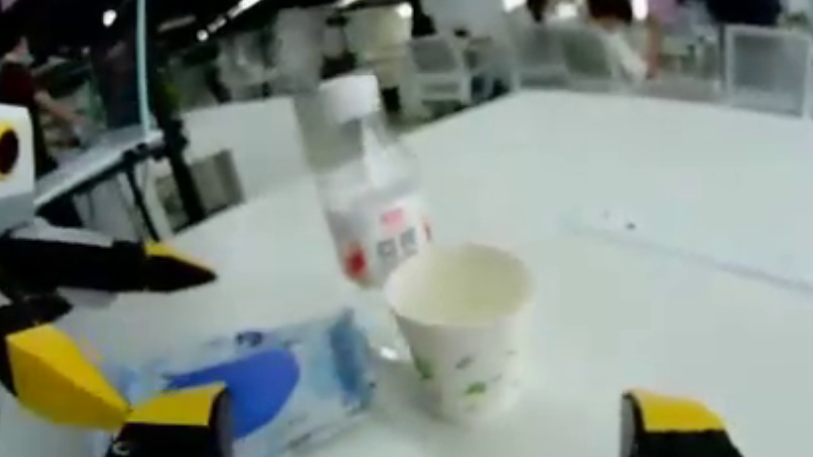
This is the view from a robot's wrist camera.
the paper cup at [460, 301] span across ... 5.9 cm
